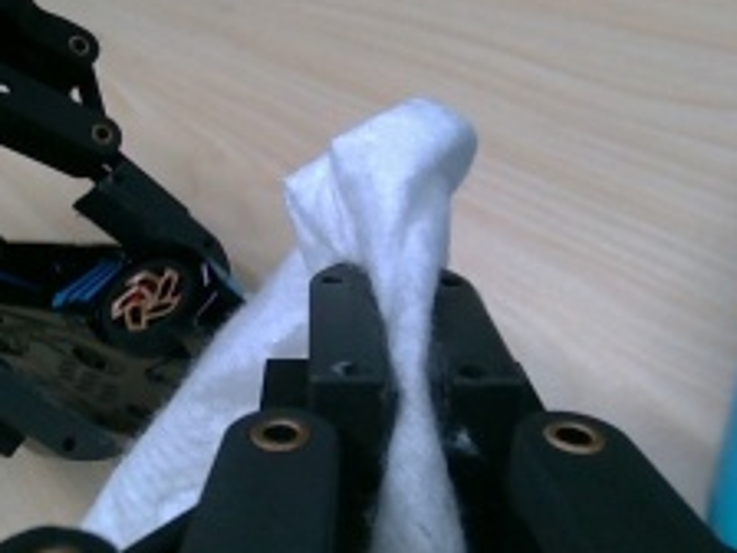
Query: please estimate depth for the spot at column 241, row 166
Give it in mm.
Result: 287
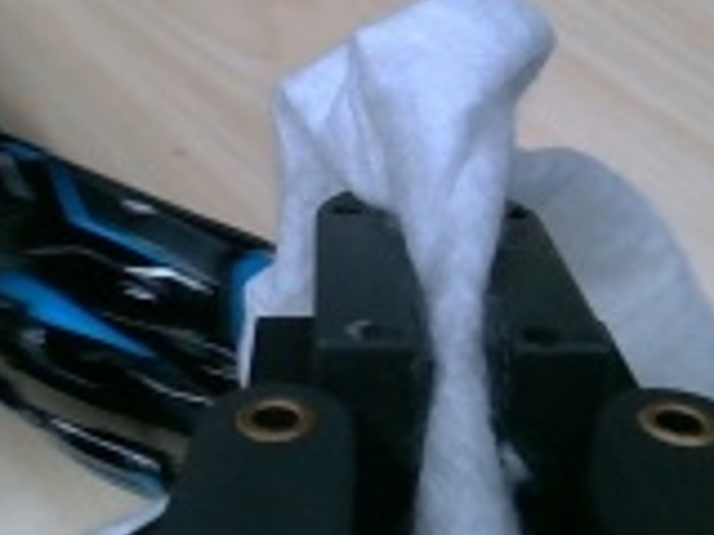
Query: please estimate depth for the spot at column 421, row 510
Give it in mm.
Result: 79
